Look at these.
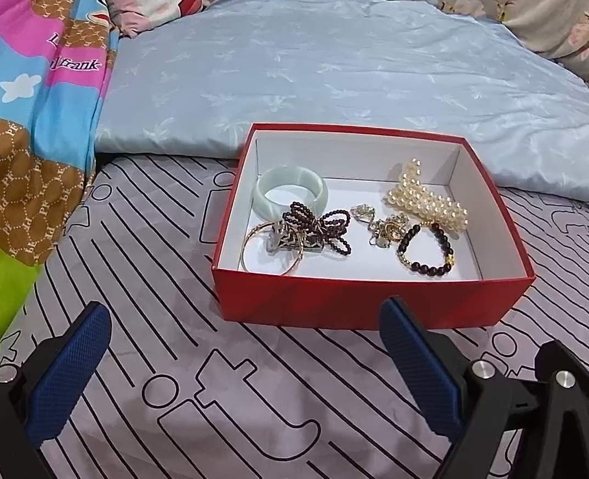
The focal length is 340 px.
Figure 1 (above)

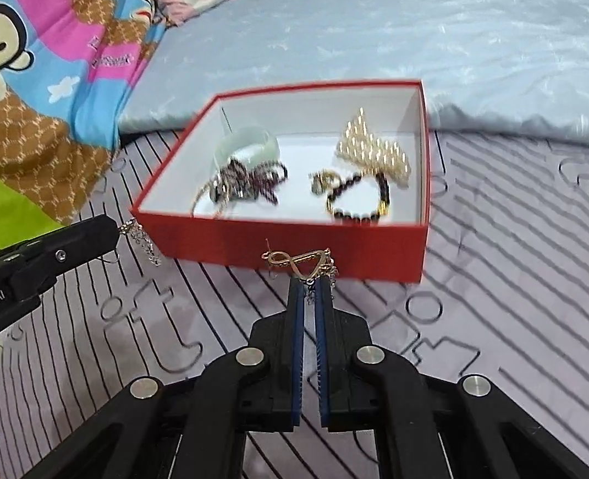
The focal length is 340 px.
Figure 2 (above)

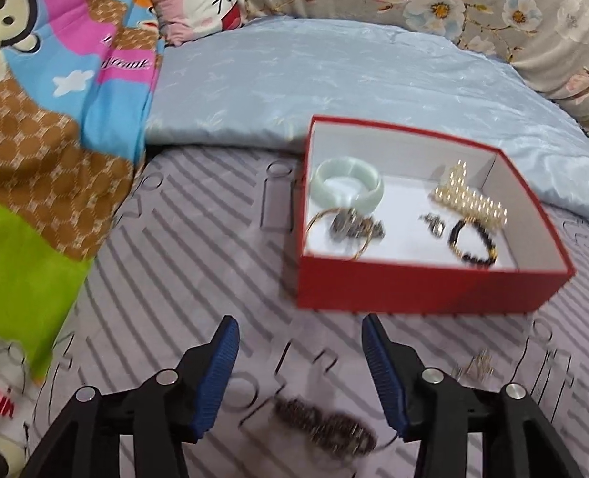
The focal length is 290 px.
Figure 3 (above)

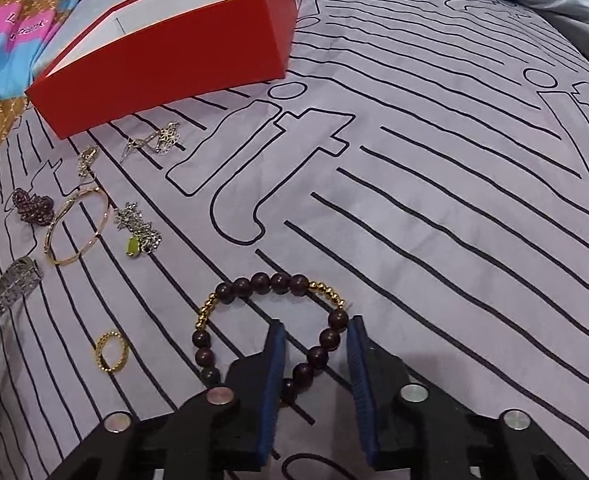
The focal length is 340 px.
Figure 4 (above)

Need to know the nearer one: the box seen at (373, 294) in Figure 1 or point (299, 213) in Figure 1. I'd say the box seen at (373, 294) in Figure 1.
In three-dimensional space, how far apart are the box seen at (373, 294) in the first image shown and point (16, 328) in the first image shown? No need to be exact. That's roughly 11 inches.
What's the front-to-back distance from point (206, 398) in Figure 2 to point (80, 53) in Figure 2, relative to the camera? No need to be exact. Roughly 16 inches farther from the camera.
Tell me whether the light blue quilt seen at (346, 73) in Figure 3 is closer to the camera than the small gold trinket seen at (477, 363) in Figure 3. No.
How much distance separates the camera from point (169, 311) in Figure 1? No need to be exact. Depth: 10 inches.
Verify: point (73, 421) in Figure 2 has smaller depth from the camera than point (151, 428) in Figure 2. No.
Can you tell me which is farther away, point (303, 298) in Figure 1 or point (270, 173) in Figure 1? Point (270, 173) in Figure 1.
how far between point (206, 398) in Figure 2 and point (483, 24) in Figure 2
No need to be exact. About 24 inches.
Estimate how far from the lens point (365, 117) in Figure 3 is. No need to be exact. About 14 inches.
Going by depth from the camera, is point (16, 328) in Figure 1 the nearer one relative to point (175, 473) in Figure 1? No.
